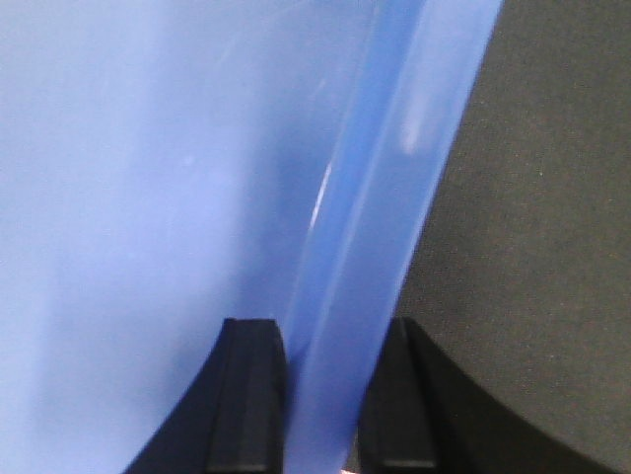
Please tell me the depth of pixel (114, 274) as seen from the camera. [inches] About 5.8 inches
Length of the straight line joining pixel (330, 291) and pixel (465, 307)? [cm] About 17.0 centimetres
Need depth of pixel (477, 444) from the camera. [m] About 0.065 metres
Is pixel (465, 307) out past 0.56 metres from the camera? No
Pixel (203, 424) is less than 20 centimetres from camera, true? Yes
